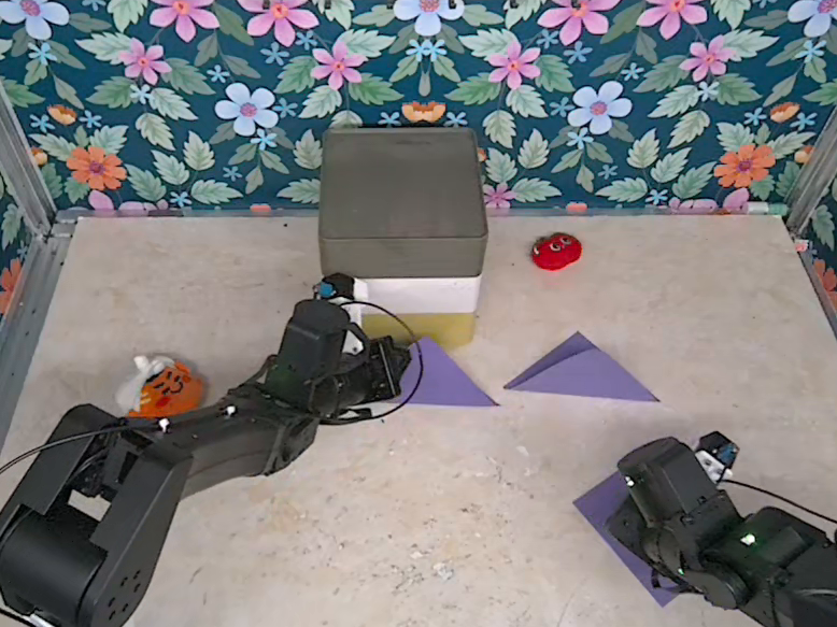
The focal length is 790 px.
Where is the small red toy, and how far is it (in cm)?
(559, 251), 114.1 cm
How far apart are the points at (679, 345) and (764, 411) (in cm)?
13.2
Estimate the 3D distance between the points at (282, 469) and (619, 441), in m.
0.465
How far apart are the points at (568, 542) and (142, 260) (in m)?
0.717
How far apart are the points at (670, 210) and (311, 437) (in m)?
0.770
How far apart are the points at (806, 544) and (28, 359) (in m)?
0.928
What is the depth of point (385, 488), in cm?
94.9
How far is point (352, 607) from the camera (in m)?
0.860
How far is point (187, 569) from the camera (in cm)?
89.1
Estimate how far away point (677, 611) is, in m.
0.859
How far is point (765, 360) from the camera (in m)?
1.067
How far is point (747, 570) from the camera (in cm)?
58.8
